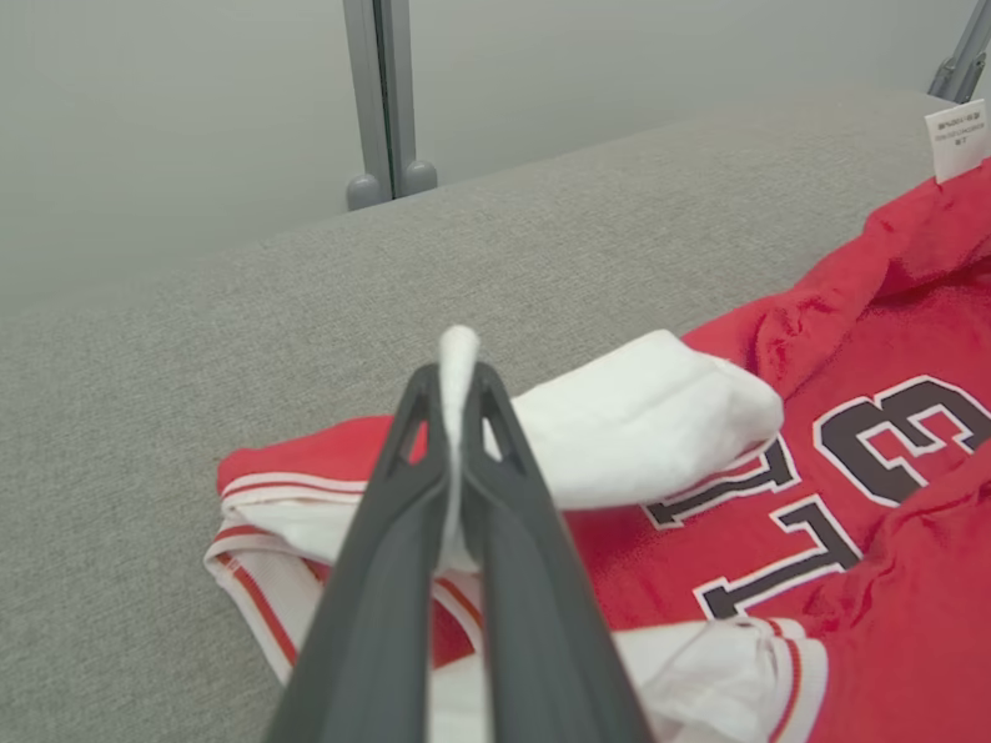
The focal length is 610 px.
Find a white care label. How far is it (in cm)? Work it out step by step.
Location: (959, 125)
Opposite edges: (952, 107), (966, 170)
Span in the image = √((966 − 952)² + (170 − 107)²) = 65 px
Real span ≈ 3.0 cm
Depth = focal length × real span ÷ span in the image = 610 × 3.0 ÷ 65 = 28.2 cm
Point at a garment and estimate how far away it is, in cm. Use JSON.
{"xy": [954, 525], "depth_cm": 19.6}
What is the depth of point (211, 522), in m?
0.213
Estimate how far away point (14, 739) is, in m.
0.163
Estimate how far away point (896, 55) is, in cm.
97.5
